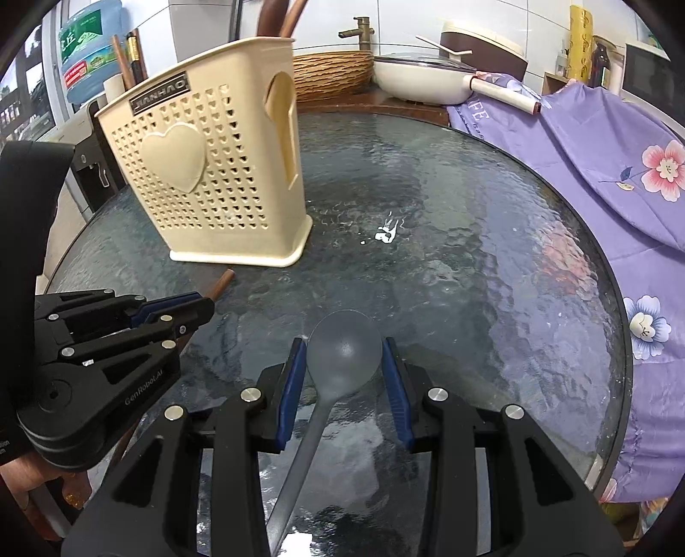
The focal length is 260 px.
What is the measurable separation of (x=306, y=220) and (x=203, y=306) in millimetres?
111

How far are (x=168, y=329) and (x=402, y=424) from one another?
117mm

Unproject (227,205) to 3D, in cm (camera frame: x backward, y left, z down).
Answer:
(-15.9, 7.6, -4.7)

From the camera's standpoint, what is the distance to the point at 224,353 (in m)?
0.151

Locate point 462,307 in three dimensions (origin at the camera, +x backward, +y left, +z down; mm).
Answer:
(-164, -81, 21)

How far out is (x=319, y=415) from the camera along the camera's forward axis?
11.1 cm

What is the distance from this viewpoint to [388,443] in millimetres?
113

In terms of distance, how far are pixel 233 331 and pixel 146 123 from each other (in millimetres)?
150

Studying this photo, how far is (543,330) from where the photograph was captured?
0.145 metres

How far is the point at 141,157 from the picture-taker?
0.127 metres

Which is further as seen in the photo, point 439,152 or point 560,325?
point 439,152

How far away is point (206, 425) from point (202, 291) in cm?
14.4

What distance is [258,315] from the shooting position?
16.9 cm

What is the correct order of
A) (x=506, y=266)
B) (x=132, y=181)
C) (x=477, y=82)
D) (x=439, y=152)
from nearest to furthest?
(x=132, y=181), (x=506, y=266), (x=439, y=152), (x=477, y=82)

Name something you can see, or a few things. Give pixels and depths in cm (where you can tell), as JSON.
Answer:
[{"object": "water bottle", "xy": [86, 56]}, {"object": "grey spoon", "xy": [344, 355], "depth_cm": 12.5}, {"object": "white pan", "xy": [420, 81], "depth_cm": 47.8}, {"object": "chopstick", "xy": [223, 281], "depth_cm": 18.5}, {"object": "woven basket", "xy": [329, 72], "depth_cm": 53.4}, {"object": "purple floral cloth", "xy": [620, 171]}]

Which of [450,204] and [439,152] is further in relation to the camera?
[439,152]

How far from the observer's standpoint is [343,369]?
121 millimetres

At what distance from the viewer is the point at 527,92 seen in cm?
38.5
